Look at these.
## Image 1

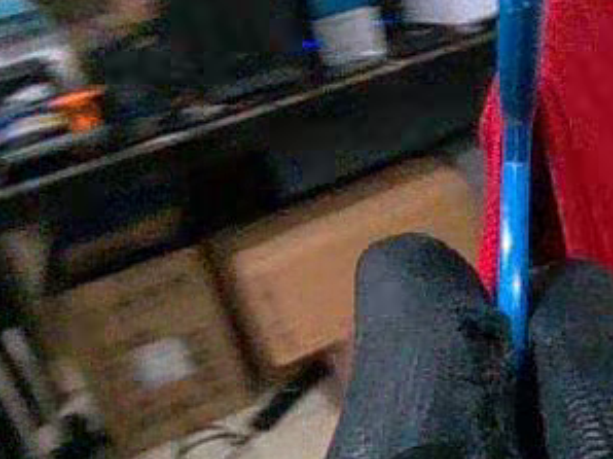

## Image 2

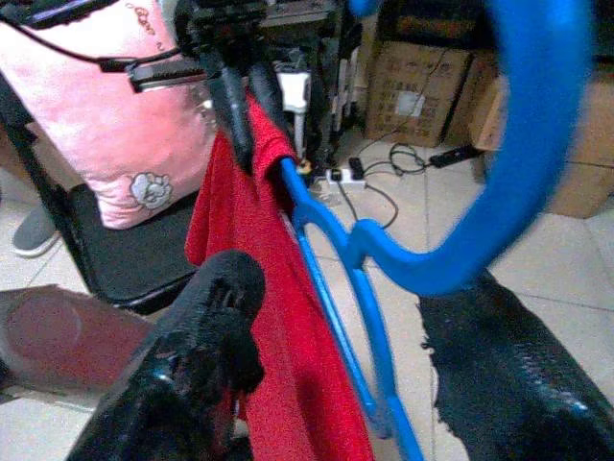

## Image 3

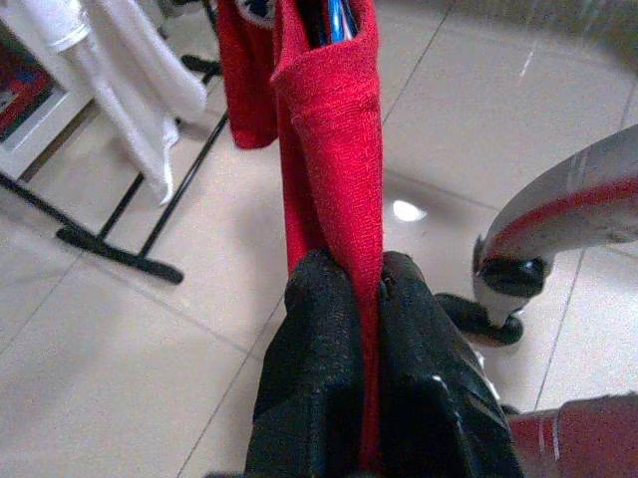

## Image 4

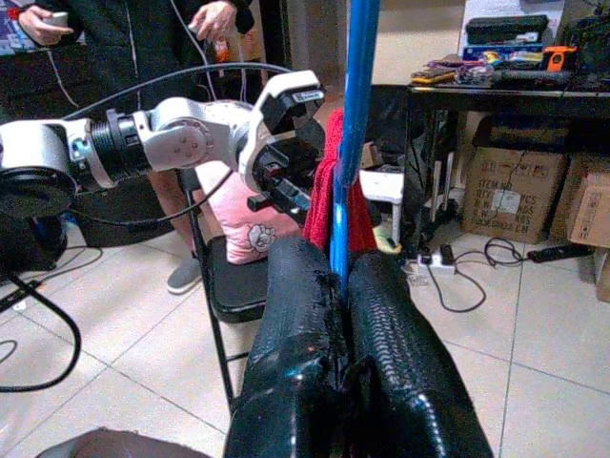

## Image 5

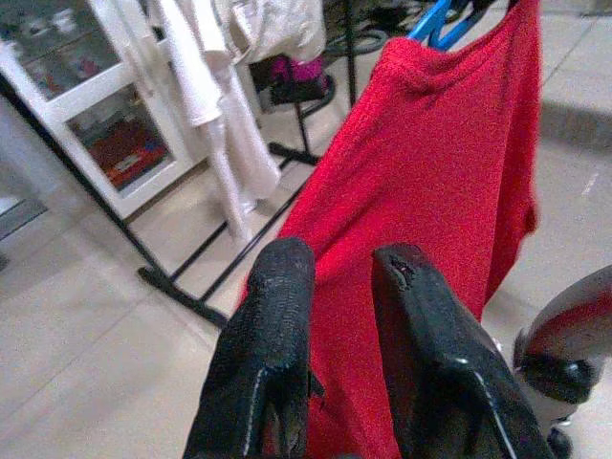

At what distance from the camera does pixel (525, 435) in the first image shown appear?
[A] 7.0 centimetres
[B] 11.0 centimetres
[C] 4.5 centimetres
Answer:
[A] 7.0 centimetres
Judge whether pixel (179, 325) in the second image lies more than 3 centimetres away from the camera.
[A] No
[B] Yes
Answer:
[B] Yes
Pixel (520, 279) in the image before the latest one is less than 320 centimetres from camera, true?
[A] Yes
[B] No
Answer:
[A] Yes
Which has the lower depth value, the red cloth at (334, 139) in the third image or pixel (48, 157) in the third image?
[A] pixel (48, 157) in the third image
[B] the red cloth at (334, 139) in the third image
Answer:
[B] the red cloth at (334, 139) in the third image
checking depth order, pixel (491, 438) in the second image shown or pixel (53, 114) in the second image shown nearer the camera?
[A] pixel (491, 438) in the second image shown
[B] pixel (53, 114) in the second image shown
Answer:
[A] pixel (491, 438) in the second image shown
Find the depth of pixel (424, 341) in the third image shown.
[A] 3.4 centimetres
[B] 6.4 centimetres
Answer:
[B] 6.4 centimetres
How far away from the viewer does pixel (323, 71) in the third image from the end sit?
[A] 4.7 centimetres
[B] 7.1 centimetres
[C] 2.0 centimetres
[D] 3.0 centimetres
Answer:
[B] 7.1 centimetres
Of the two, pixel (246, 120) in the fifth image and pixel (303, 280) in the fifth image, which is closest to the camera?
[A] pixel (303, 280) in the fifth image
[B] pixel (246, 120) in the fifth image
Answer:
[A] pixel (303, 280) in the fifth image
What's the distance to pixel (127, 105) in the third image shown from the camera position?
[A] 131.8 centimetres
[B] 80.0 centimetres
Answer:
[B] 80.0 centimetres
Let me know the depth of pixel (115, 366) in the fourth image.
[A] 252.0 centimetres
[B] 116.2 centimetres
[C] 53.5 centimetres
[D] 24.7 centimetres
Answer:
[B] 116.2 centimetres
